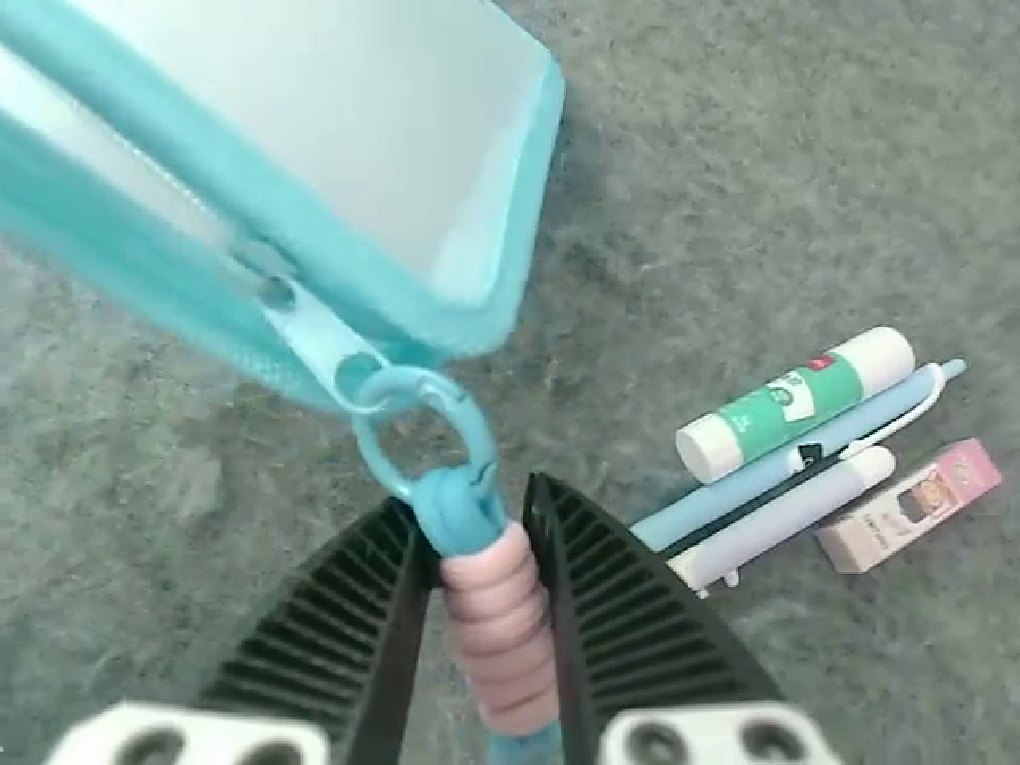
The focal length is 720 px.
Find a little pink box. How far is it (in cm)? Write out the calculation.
Position in the image: (909, 504)
Edges: (829, 557), (990, 457)
Apparent size = sqrt((990 - 829)^2 + (557 - 457)^2) = 190 px
Physical size ≈ 6.5 cm
Depth = focal length * physical size / apparent size = 720 * 6.5 / 190 = 24.6 cm
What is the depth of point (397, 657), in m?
0.10
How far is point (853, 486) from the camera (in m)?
0.23
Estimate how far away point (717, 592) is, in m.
0.23
